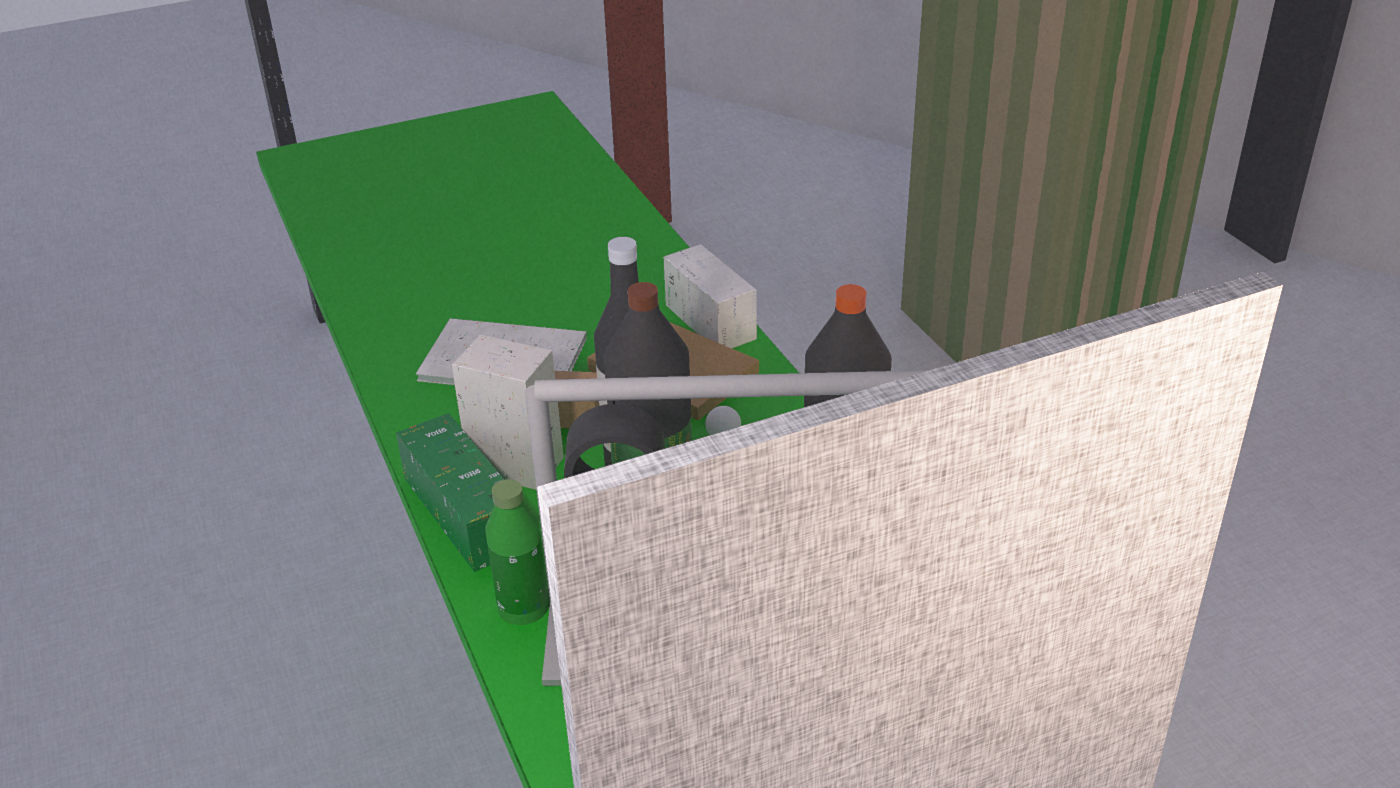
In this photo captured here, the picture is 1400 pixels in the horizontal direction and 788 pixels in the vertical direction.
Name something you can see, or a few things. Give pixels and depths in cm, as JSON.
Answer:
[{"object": "ball", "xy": [722, 420], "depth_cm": 168.7}]

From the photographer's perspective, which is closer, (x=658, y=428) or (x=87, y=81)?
(x=658, y=428)

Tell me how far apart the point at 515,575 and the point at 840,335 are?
406mm

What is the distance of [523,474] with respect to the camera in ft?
5.391

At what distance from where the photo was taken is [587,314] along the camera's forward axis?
1946 millimetres

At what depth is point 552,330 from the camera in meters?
1.896

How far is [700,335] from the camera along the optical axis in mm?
1861

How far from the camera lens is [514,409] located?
158.7cm

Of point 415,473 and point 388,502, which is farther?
point 388,502

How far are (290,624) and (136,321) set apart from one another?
126.7 centimetres

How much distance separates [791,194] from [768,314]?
632 millimetres

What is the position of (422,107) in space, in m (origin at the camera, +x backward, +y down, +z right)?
(-4.632, -0.935, -0.905)

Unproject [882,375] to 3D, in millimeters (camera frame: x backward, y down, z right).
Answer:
(-1280, -17, 164)

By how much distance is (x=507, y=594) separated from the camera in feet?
4.767

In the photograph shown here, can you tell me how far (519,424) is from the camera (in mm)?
1598

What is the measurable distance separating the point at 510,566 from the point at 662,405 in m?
0.223

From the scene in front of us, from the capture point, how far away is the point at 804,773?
1081 millimetres

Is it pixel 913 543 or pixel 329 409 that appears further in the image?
pixel 329 409
